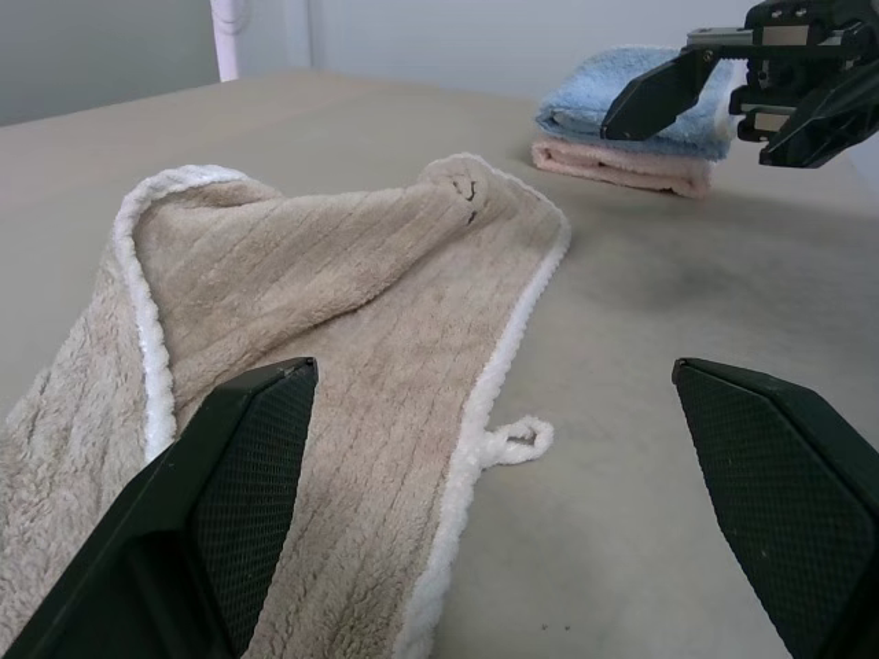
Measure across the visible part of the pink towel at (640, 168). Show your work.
Actual size ≈ 15.3 cm
Edges: (531, 150), (709, 180)
Size in pixels = √((709 - 531)² + (180 - 150)²) = 181 px
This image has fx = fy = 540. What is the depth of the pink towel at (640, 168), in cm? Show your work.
Distance from the camera = focal length × actual size / size in pixels = 540 × 15.3 / 181 = 45.6 cm
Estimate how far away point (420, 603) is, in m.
0.15
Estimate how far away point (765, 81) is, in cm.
27.0
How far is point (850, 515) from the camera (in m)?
0.06
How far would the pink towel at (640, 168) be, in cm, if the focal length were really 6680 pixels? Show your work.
Distance from the camera = focal length × actual size / size in pixels = 6680 × 15.3 / 181 = 564.7 cm
